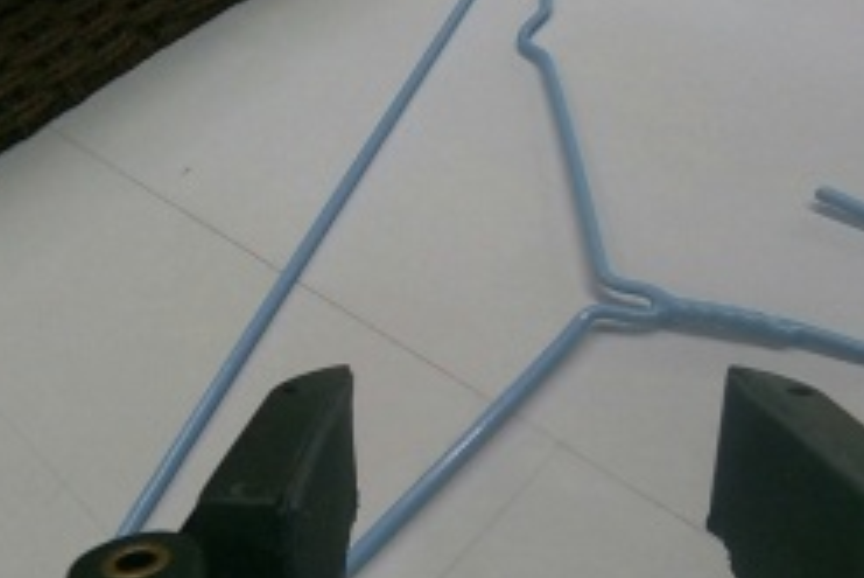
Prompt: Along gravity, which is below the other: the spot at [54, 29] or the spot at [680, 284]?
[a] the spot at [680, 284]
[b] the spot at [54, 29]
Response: a

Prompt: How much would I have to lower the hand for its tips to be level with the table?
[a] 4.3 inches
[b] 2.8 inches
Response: b

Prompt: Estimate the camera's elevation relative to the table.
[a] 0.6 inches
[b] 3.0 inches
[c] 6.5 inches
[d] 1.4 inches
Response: c

